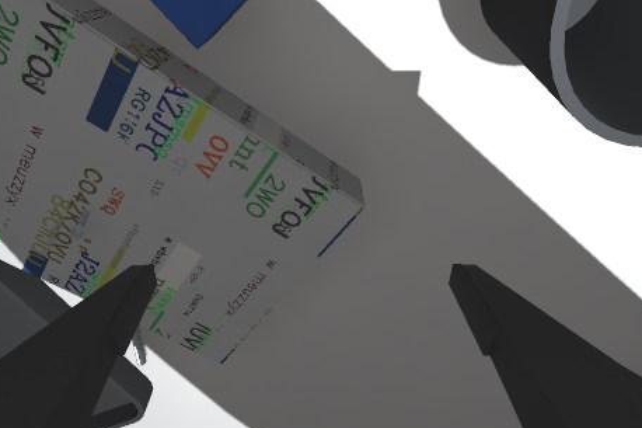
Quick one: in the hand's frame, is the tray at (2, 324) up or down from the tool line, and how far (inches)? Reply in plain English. A correction of 5.5 in down.
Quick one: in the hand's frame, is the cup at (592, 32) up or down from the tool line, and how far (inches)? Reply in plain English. A correction of 1.4 in up.
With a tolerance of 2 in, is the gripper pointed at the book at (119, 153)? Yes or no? No.
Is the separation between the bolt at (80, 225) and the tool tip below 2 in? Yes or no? No.
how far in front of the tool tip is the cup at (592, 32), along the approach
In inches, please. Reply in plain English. About 4.0 in, forward only.
